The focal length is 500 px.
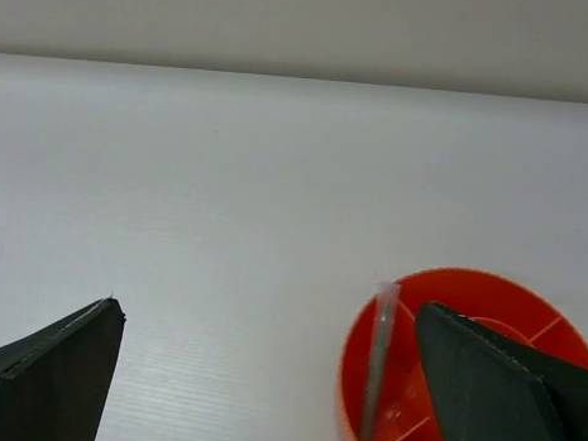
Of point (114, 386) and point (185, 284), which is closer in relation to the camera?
point (114, 386)

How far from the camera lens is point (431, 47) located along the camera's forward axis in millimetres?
512

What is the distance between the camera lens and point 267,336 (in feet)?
1.271

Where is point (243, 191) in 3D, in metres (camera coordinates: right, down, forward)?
(-0.048, -0.027, 0.468)

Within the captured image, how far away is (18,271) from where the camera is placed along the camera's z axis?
16.49 inches

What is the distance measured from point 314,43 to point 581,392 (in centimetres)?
49.4

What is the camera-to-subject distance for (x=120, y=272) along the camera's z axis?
419 mm

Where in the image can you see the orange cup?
(350, 389)

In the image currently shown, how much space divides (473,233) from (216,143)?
0.842ft

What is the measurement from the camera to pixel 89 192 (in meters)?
0.467

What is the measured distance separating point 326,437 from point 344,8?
383 mm

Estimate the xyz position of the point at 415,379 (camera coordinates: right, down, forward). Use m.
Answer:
(0.074, 0.098, 0.306)

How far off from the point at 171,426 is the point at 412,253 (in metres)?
0.239

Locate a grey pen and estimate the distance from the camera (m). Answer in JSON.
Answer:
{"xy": [377, 358], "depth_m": 0.300}

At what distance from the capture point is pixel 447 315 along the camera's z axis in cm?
12.7

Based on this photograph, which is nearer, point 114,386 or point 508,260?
point 114,386

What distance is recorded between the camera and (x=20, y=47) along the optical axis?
0.573m

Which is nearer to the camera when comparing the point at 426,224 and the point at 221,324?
the point at 221,324

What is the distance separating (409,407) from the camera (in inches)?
12.61
